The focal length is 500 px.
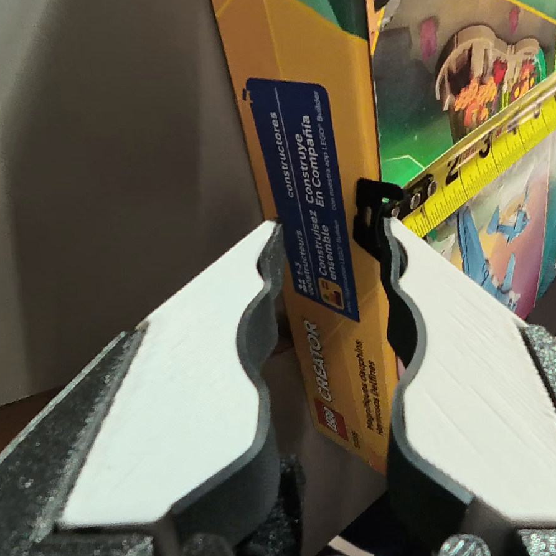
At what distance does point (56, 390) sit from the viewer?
0.17 metres

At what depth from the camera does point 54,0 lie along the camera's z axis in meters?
0.13

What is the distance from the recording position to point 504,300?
0.24m

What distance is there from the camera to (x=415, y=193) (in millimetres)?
154

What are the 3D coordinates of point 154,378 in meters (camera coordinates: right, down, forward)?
(-0.019, 0.016, 0.086)

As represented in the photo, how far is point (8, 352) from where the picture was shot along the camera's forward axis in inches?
5.73

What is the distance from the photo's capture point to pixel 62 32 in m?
0.13

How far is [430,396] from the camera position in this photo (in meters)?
0.08

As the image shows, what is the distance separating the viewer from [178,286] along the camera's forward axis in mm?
177

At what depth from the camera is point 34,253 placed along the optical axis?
142mm
